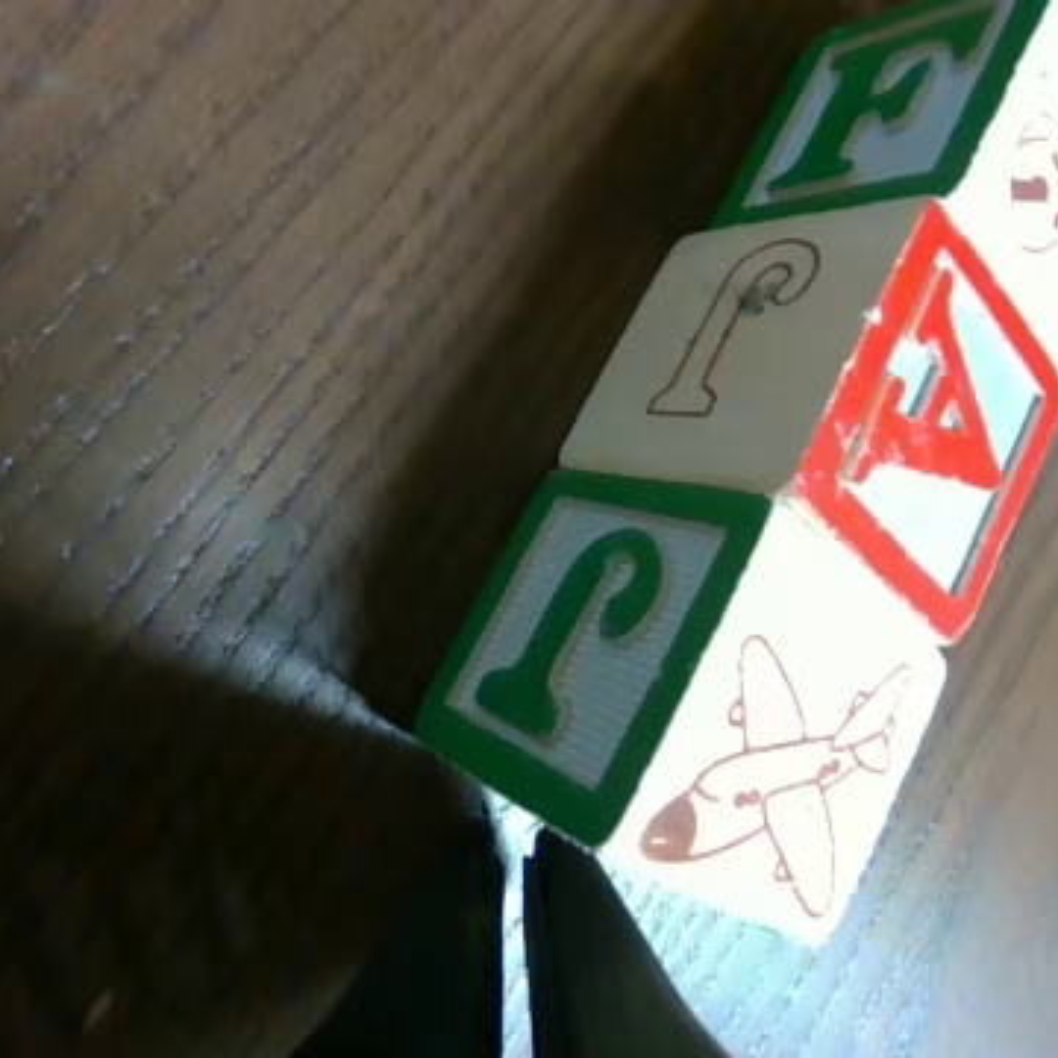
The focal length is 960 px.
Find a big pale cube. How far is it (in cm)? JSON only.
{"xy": [692, 680], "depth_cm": 7.0}
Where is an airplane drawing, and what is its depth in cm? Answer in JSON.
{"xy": [756, 794], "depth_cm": 7.6}
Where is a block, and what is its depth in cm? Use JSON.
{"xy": [959, 101], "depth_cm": 8.3}
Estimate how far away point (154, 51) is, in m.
0.07
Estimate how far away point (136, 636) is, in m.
0.08
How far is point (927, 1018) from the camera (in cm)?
15.1
